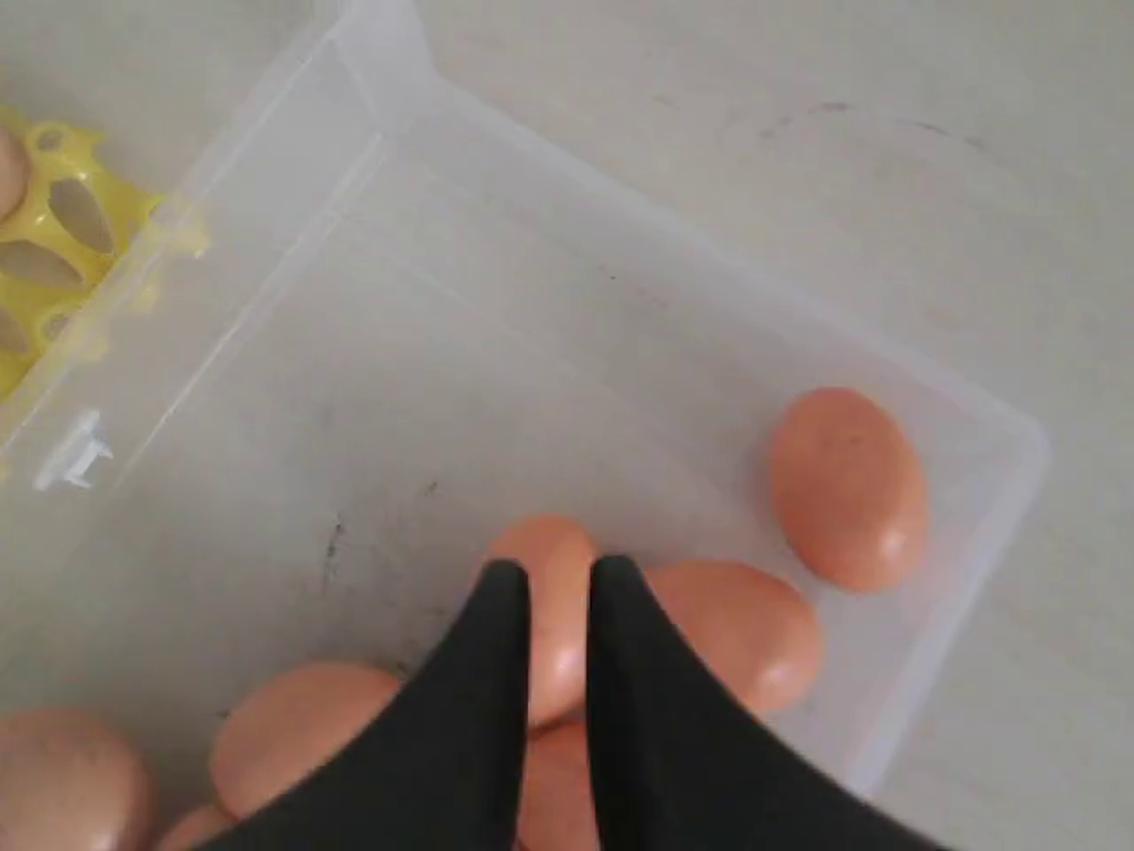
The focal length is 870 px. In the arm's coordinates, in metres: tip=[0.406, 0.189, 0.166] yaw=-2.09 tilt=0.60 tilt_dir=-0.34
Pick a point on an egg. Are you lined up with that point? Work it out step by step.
Egg: at (555, 541)
Where the gripper would land if lowered vertically: (611, 606)
Offset right in the image ~ -0.015 m
Offset up in the image ~ 0.019 m
Image right, in the arm's axes = (cos(yaw), sin(yaw)) = (cos(-2.09), sin(-2.09)) = (-0.496, -0.868)
Image up, in the arm's axes = (-sin(yaw), cos(yaw)) = (0.868, -0.496)
Move = offset right * image right + offset up * image up = -0.015 * (-0.496, -0.868) + 0.019 * (0.868, -0.496) = (0.024, 0.004) m
Target = tip + move = (0.406, 0.189) + (0.024, 0.004) = (0.430, 0.193) m
Length of the move = sqrt(0.024**2 + 0.004**2) = 0.024 m
Lined up (within 0.02 m)? 0.024 >= 0.02, so no
